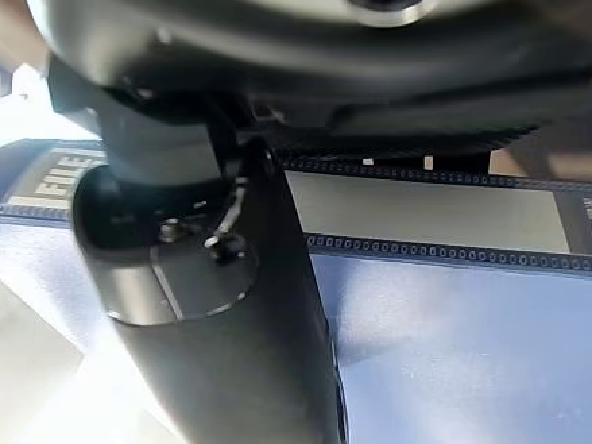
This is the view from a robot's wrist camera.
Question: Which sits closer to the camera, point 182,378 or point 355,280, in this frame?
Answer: point 182,378

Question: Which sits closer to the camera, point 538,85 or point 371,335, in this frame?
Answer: point 538,85

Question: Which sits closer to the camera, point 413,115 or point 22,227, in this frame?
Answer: point 413,115

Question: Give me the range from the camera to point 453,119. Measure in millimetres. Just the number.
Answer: 61

